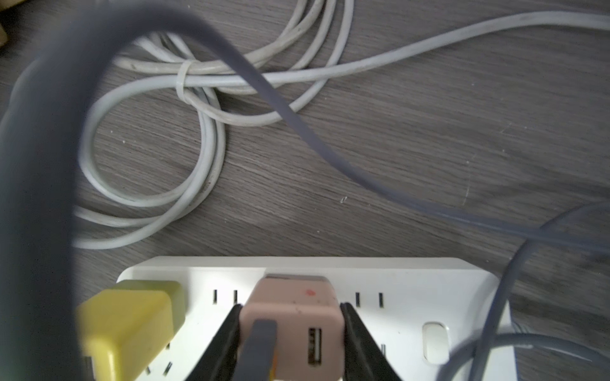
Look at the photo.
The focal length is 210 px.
Query: Report the depth difference of the surface at (187, 227) with respect to the power strip at (412, 283).
Result: ~4.0 cm.
Query: The pink charger at (289, 307) is how far from the camera?
Result: ~7.9 cm.
Query: How far does the surface at (313, 50) lie from the point of view of this shot?
Result: ~15.0 cm.
Query: Find the distance between the surface at (177, 88) and the camera.
Result: ~13.9 cm.
